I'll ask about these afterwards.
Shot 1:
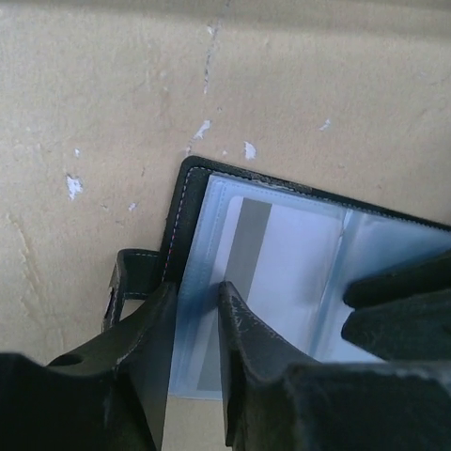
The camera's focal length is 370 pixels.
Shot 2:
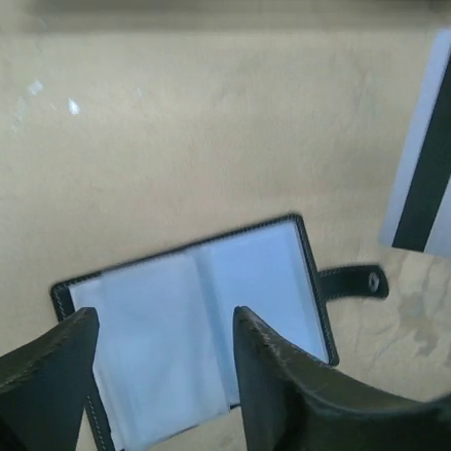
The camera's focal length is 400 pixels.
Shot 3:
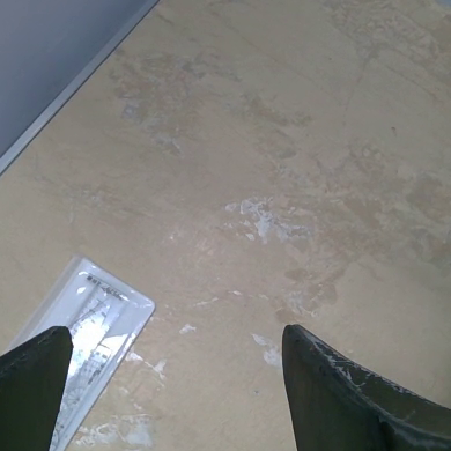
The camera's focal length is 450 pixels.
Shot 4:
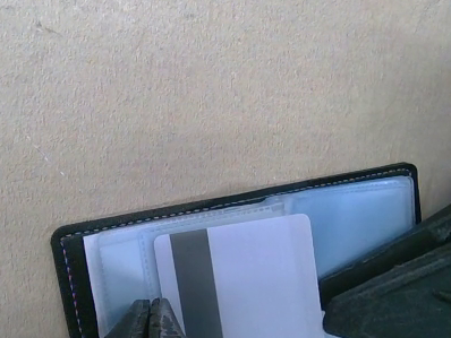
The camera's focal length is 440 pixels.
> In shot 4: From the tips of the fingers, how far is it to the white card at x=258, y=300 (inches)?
1.7
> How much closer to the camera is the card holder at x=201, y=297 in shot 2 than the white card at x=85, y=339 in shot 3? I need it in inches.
4.8
